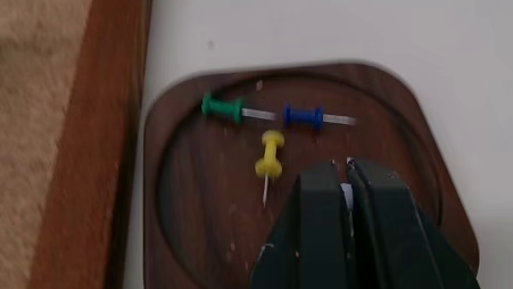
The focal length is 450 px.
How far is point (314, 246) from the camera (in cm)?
6.6
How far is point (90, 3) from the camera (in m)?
0.165
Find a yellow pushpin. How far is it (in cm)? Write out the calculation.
Pixel: (267, 165)
Opposite edges: (265, 205), (271, 130)
Span in the image = √((271 − 265)² + (205 − 130)²) = 75 px
Real span ≈ 2.4 cm
Depth = focal length × real span ÷ span in the image = 450 × 2.4 ÷ 75 = 14.4 cm
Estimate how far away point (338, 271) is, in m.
0.062
